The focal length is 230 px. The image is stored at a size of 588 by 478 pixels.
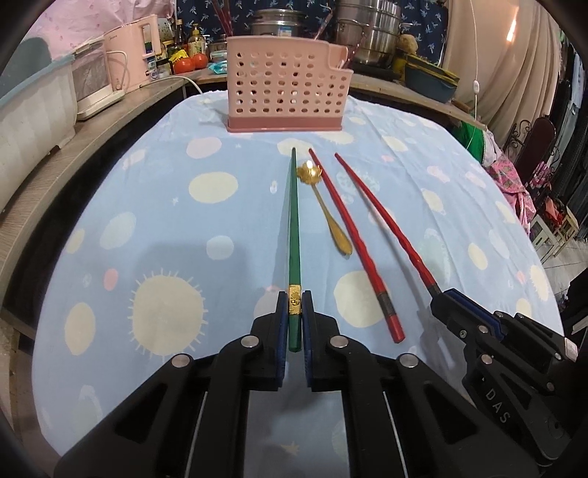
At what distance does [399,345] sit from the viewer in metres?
0.137

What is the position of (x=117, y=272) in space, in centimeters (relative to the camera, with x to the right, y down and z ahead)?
(-15.4, 2.9, 15.0)

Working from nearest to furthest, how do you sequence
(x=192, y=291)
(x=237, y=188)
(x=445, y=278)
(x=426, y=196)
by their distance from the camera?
(x=192, y=291) → (x=445, y=278) → (x=237, y=188) → (x=426, y=196)

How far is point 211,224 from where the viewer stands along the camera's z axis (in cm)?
19.1

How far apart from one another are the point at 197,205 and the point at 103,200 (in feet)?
0.464

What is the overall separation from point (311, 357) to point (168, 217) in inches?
7.23

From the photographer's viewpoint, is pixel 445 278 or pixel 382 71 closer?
pixel 445 278

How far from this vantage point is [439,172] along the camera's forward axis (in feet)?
0.948

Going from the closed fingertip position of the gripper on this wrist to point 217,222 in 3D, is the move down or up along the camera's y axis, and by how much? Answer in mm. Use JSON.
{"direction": "up", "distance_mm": 49}

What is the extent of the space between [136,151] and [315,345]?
1.161ft

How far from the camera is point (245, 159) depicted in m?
0.254

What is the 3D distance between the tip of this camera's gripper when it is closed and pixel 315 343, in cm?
5.2

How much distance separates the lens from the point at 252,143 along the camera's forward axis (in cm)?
27.9

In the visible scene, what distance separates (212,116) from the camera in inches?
13.26

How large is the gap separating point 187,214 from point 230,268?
0.243ft

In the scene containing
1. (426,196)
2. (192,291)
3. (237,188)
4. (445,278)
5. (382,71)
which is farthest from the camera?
(382,71)

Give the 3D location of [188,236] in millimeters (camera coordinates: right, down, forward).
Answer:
(-91, -2, 181)

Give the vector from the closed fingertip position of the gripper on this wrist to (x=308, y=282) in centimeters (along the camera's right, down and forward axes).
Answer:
(1.0, -0.3, 3.5)

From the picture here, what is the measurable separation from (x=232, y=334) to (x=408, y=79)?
0.995 metres

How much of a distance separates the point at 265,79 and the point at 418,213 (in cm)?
25.7

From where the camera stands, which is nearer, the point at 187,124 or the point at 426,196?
the point at 426,196

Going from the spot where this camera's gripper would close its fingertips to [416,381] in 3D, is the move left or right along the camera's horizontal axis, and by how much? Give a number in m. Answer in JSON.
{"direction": "right", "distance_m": 0.038}

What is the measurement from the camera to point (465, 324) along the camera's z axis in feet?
0.338

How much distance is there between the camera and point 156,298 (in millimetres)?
143

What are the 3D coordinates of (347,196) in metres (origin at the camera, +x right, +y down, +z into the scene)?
(0.055, -0.044, 0.228)

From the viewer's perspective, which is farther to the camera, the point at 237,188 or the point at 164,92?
the point at 164,92

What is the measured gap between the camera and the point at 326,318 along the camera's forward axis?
3.79 inches
